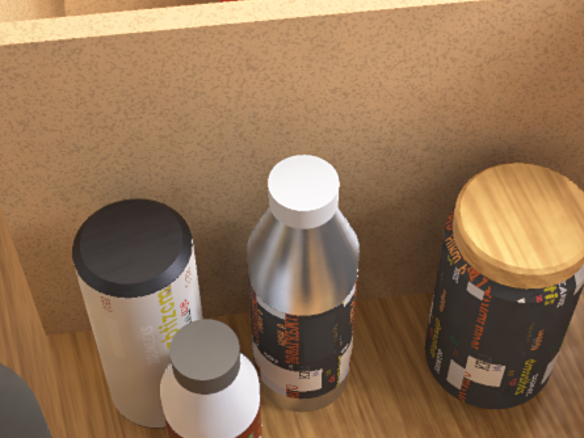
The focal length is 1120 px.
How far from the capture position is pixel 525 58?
19.15 inches

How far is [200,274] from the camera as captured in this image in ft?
1.929

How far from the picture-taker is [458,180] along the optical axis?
1.807 feet

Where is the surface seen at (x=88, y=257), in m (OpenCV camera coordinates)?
(-0.088, 0.017, 0.484)

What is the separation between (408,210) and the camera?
0.566 meters

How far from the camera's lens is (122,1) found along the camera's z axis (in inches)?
30.34

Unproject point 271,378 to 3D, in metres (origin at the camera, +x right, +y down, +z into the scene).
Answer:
(-0.011, 0.081, 0.570)

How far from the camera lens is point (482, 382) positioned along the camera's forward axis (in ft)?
1.843

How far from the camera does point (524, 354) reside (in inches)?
21.15

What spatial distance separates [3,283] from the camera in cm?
63.6

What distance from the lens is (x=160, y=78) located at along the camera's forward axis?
46.7 cm

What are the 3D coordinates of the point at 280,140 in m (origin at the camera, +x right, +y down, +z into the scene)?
(-0.005, -0.036, 0.509)
